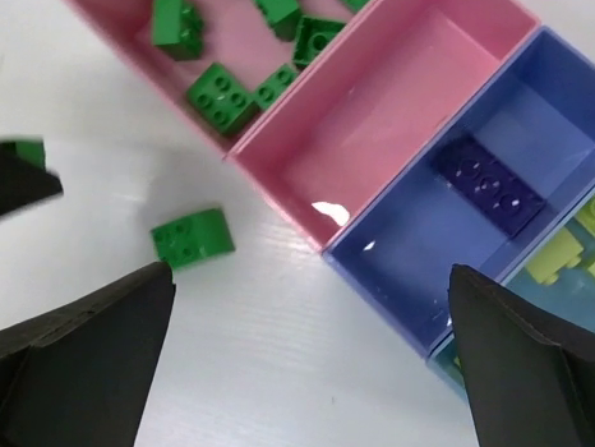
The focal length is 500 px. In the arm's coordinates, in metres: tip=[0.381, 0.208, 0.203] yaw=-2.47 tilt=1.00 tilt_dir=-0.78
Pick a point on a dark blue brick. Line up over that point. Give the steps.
Dark blue brick: at (467, 165)
Where the gripper would land: (358, 274)
Offset right in the image: about 0.062 m
Offset up in the image: about 0.067 m
Image right, in the arm's axes = (cos(yaw), sin(yaw)) = (cos(-2.47), sin(-2.47)) = (-0.783, -0.622)
Image up, in the arm's axes = (-sin(yaw), cos(yaw)) = (0.622, -0.783)
Move = offset right * image right + offset up * image up = 0.062 * (-0.783, -0.622) + 0.067 * (0.622, -0.783) = (-0.007, -0.091) m
New position = tip + move = (0.381, 0.208) + (-0.007, -0.091) = (0.374, 0.117) m
Length of the move = sqrt((-0.007)^2 + (-0.091)^2) = 0.091 m
Lined up already (within 0.02 m)? 0.091 >= 0.02, so no
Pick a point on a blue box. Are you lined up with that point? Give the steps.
Blue box: at (559, 123)
Where the gripper would land: (358, 274)
Offset right in the image: about 0.120 m
Offset up in the image: about 0.093 m
Image right, in the arm's axes = (cos(yaw), sin(yaw)) = (cos(-2.47), sin(-2.47)) = (-0.783, -0.622)
Image up, in the arm's axes = (-sin(yaw), cos(yaw)) = (0.622, -0.783)
Move = offset right * image right + offset up * image up = 0.120 * (-0.783, -0.622) + 0.093 * (0.622, -0.783) = (-0.036, -0.147) m
New position = tip + move = (0.381, 0.208) + (-0.036, -0.147) = (0.345, 0.061) m
Length of the move = sqrt((-0.036)^2 + (-0.147)^2) = 0.151 m
Lined up (within 0.02 m)? 0.151 >= 0.02, so no
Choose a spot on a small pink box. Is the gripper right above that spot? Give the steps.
Small pink box: at (420, 50)
Where the gripper would land: (358, 274)
Offset right in the image: about 0.035 m
Offset up in the image: about 0.146 m
Image right, in the arm's axes = (cos(yaw), sin(yaw)) = (cos(-2.47), sin(-2.47)) = (-0.783, -0.622)
Image up, in the arm's axes = (-sin(yaw), cos(yaw)) = (0.622, -0.783)
Move = offset right * image right + offset up * image up = 0.035 * (-0.783, -0.622) + 0.146 * (0.622, -0.783) = (0.063, -0.136) m
New position = tip + move = (0.381, 0.208) + (0.063, -0.136) = (0.444, 0.072) m
Length of the move = sqrt(0.063^2 + (-0.136)^2) = 0.150 m
Lined up (within 0.02 m)? 0.150 >= 0.02, so no
